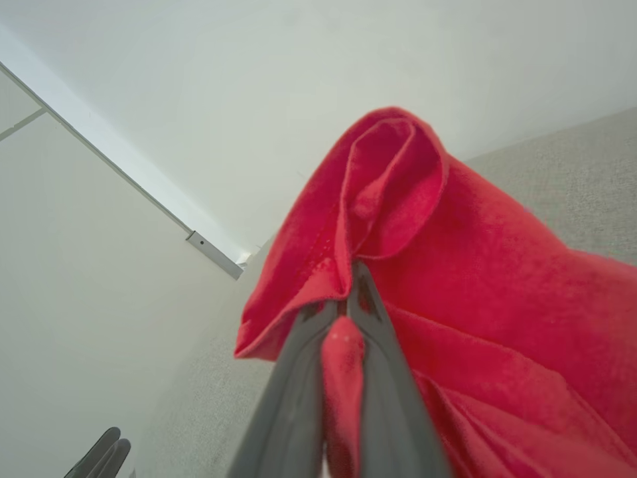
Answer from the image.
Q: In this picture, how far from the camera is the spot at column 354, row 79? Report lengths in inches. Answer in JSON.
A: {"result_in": 21.7}
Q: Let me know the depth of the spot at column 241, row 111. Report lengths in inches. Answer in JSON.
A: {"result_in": 28.3}
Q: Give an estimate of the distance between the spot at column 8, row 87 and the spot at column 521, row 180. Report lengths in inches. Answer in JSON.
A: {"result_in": 37.2}
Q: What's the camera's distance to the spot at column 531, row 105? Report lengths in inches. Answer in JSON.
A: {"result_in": 17.2}
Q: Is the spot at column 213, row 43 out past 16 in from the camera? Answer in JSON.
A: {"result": true}
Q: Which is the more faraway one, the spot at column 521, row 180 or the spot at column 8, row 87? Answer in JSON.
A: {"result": "spot at column 8, row 87"}
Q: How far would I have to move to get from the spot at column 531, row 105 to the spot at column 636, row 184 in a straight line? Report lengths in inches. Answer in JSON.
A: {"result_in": 11.8}
